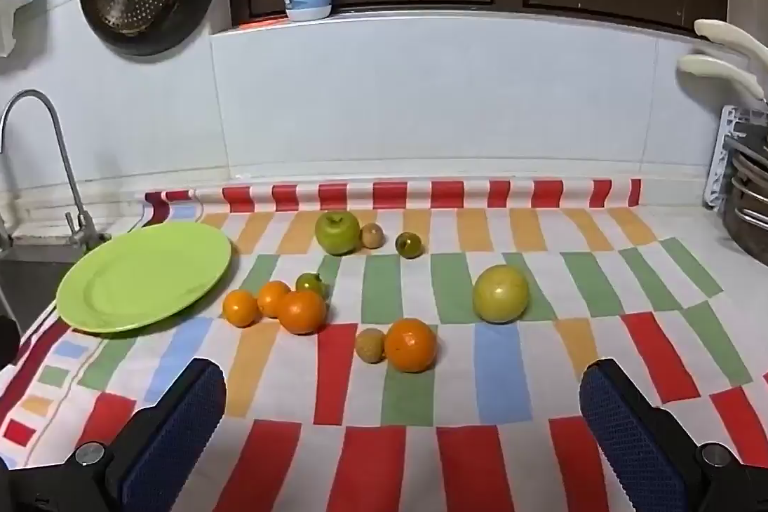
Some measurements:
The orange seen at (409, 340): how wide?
Best guess: 0.039m.
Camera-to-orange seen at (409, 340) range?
Close to 0.310m.
